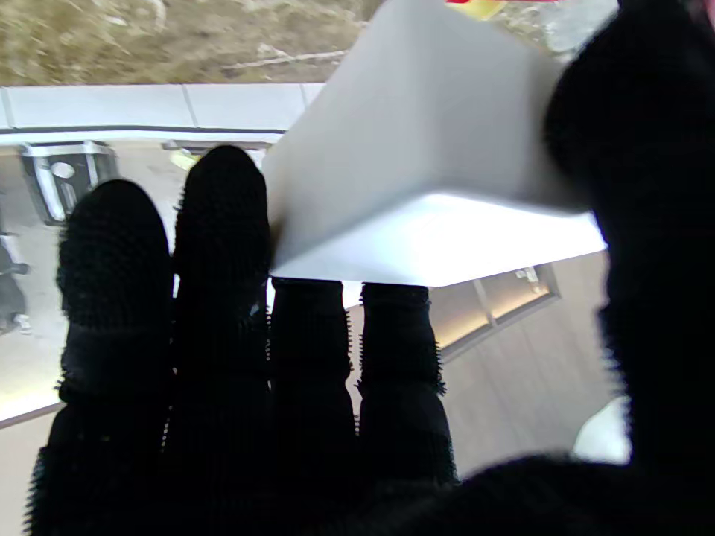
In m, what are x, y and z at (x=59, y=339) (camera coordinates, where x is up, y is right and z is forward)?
(-0.083, -0.347, 0.436)

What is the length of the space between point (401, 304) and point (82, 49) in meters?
0.451

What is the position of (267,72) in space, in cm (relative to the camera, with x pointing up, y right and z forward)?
(26.0, -12.1, 52.8)

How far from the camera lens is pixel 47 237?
451 millimetres

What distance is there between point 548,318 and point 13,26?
114.7 cm

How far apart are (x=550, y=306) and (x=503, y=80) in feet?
3.768

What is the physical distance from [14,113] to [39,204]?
0.128m

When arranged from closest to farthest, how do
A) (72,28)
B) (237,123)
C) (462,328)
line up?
(72,28)
(237,123)
(462,328)

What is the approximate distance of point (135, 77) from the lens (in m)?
0.453

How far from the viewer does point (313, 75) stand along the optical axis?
22.75 inches

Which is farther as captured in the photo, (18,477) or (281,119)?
(281,119)

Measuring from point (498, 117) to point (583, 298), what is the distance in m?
1.330

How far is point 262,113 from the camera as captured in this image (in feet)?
2.242

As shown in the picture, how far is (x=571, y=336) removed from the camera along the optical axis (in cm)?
113.9

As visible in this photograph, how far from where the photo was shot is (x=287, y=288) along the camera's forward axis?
0.115 meters

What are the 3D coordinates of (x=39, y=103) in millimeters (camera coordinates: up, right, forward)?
(214, -413, 481)

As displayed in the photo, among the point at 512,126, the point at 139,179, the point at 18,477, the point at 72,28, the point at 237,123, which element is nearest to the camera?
the point at 512,126

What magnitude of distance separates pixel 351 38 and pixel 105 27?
282mm

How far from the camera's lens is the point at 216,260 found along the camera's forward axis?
0.275 feet

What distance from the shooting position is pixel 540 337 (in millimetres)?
1035

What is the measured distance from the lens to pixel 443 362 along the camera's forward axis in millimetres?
785

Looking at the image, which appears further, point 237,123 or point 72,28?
point 237,123

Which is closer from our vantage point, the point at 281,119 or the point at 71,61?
the point at 71,61
